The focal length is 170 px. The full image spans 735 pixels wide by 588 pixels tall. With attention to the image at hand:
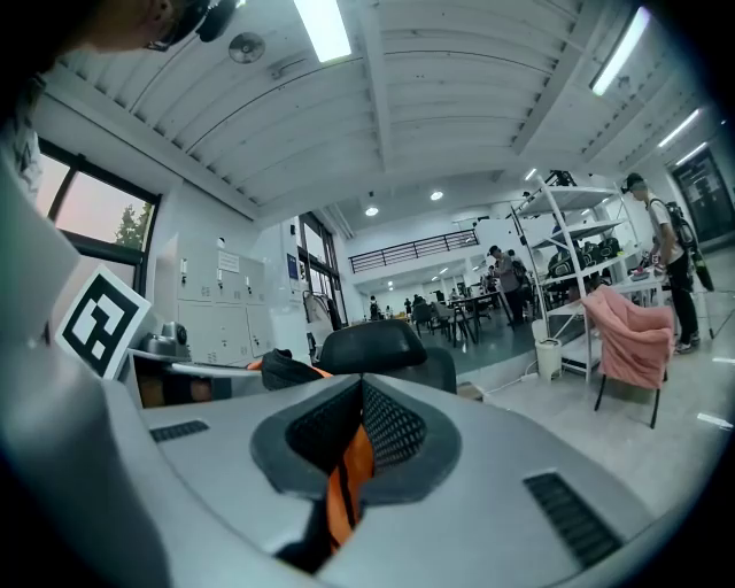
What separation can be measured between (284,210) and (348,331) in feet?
6.97

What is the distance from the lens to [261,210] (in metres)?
2.10

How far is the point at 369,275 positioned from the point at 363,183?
126.89 inches

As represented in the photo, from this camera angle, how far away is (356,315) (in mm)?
4917

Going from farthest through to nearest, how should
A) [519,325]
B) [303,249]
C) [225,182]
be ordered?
1. [303,249]
2. [519,325]
3. [225,182]

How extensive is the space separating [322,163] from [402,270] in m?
3.66

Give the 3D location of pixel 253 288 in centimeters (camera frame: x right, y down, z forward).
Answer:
(-100.1, -2.4, 141.4)

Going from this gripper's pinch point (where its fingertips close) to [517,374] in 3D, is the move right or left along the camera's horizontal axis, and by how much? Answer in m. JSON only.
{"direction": "right", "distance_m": 1.717}

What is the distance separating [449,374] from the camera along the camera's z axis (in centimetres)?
51.6

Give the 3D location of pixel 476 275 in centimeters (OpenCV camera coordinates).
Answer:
(323.5, -47.8, 452.8)

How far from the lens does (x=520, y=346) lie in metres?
1.69

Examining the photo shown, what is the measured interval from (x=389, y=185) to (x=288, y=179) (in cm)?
126.5

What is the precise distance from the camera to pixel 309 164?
168.8 centimetres

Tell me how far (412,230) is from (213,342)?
17.005 ft

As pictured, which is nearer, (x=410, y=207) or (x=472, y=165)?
(x=472, y=165)

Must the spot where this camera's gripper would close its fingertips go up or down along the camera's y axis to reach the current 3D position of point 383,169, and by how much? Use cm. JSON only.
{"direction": "up", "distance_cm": 152.7}

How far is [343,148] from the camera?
61.91 inches

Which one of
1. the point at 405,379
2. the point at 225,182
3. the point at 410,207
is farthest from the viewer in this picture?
the point at 410,207

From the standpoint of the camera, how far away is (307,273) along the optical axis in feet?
13.06

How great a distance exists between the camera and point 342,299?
504.3 cm

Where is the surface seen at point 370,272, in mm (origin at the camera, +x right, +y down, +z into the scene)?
(173, -544, 5001)

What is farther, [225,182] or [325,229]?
[325,229]

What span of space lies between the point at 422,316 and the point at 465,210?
12.644ft

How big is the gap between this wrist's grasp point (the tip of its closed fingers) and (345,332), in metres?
0.50

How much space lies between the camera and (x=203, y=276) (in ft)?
3.11

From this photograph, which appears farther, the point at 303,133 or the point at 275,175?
the point at 275,175

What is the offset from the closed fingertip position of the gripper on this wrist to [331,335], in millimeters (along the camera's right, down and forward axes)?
(-107, 101, 479)
